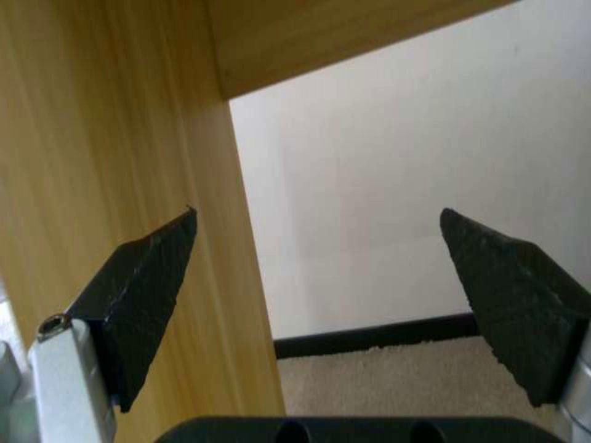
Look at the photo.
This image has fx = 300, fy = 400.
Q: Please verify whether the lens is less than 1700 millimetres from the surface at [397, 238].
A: yes
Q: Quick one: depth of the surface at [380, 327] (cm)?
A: It's about 87.4 centimetres away.
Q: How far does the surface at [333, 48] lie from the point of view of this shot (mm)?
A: The surface at [333, 48] sits about 471 millimetres away.
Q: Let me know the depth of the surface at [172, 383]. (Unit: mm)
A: Estimated at 327 millimetres.
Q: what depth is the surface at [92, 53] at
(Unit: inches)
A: About 10.8 inches.
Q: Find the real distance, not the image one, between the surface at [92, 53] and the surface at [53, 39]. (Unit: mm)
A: Just about 35 millimetres.
